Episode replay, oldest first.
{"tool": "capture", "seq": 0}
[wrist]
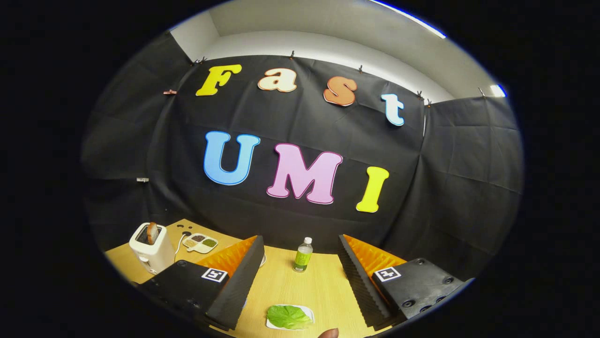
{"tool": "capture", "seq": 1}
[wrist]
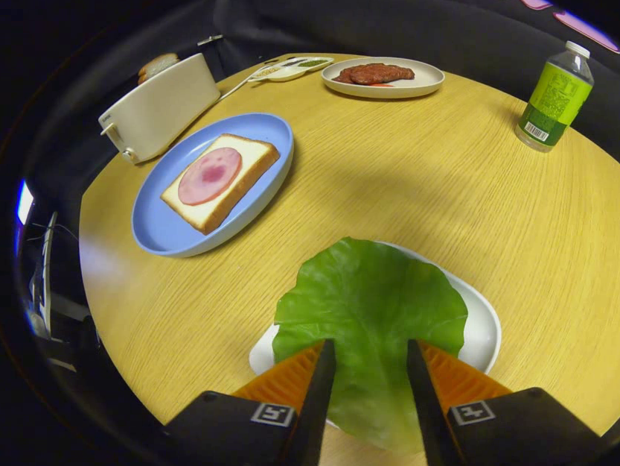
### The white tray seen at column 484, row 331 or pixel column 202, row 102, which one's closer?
The white tray seen at column 484, row 331

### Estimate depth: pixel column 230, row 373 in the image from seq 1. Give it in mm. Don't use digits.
One hundred sixty-two millimetres

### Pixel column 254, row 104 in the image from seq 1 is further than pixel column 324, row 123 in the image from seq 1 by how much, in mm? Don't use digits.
Eighty-three millimetres

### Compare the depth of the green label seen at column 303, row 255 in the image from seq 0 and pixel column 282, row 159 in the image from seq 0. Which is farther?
Pixel column 282, row 159 in the image from seq 0

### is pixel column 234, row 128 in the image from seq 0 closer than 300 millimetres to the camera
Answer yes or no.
No

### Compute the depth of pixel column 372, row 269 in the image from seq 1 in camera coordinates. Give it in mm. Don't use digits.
One hundred fifty-three millimetres

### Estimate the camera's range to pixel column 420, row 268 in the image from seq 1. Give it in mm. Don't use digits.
One hundred forty-two millimetres

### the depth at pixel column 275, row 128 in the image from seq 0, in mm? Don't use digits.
Seven hundred ninety millimetres

